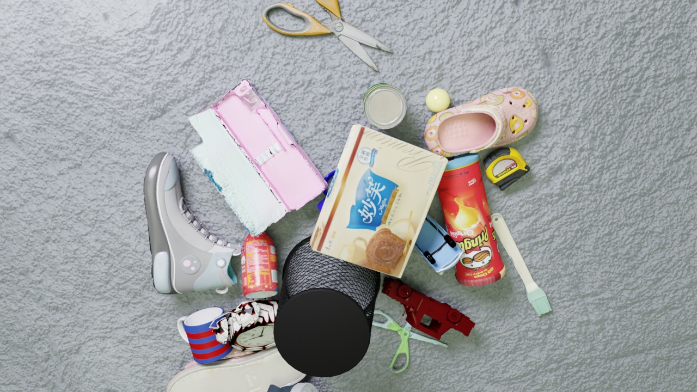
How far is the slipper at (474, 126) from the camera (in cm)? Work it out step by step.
Opposite edges: (426, 145), (537, 103)
Actual size parallel to the image plane ~ 19.2 cm
Size in pixels = sqrt((537 - 426)**2 + (145 - 103)**2) = 119 px
Focal length ~ 500 px
Distance = focal length * actual size / size in pixels = 500 * 19.2 / 119 = 80.7 cm
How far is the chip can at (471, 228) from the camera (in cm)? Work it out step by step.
Opposite edges: (452, 158), (483, 285)
Actual size parallel to the image plane ~ 22.5 cm
Size in pixels = sqrt((483 - 452)**2 + (285 - 158)**2) = 131 px
Distance = focal length * actual size / size in pixels = 500 * 22.5 / 131 = 85.9 cm
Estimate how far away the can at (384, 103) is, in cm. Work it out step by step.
Opposite edges: (384, 83), (384, 129)
Actual size parallel to the image plane ~ 7.4 cm
Size in pixels = 129 - 83 = 46 px
Distance = focal length * actual size / size in pixels = 500 * 7.4 / 46 = 80.4 cm
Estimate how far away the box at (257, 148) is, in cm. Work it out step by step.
Opposite edges: (215, 102), (295, 210)
Actual size parallel to the image plane ~ 22.7 cm
Size in pixels = sqrt((295 - 215)**2 + (210 - 102)**2) = 134 px
Distance = focal length * actual size / size in pixels = 500 * 22.7 / 134 = 84.7 cm
